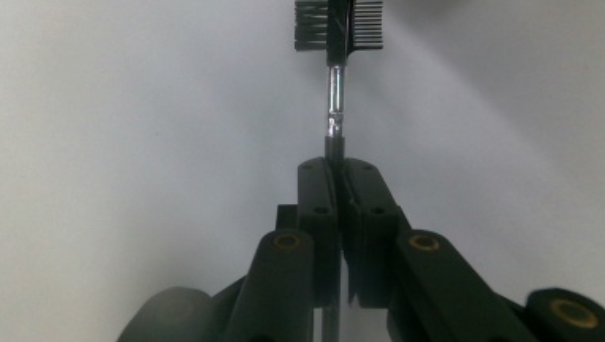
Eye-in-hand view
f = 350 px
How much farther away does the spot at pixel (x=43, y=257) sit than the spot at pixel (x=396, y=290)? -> 8.5 centimeters.
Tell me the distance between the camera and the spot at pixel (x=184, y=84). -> 13.5 centimeters, roughly.
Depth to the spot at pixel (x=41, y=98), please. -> It's about 14.8 centimeters away.
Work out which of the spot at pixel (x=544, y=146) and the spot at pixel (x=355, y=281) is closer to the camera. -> Should be the spot at pixel (x=355, y=281).
